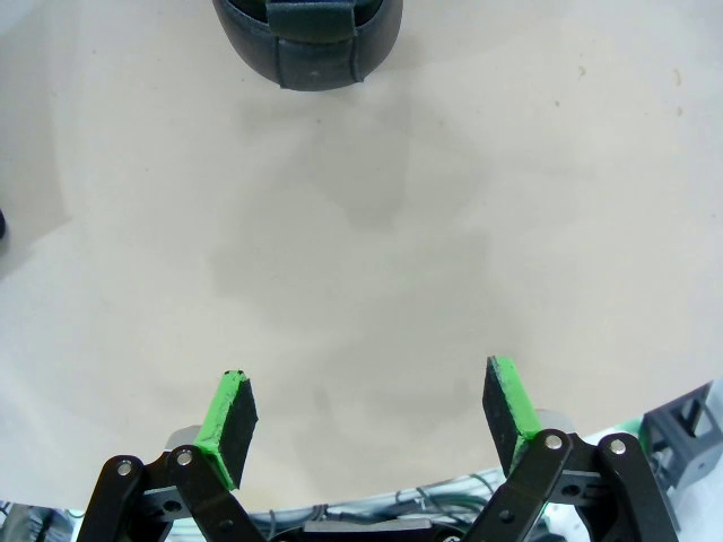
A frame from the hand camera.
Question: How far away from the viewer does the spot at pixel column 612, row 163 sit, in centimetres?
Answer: 21 cm

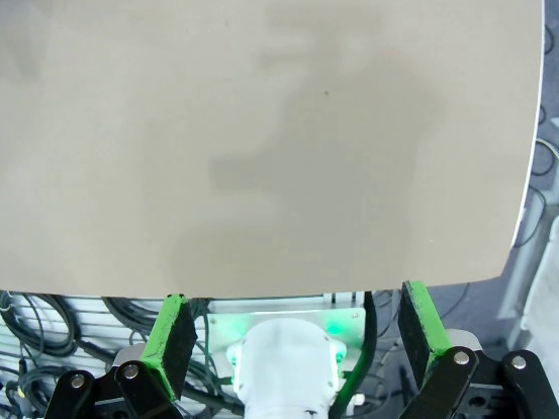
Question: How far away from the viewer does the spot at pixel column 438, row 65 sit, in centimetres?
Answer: 24 cm

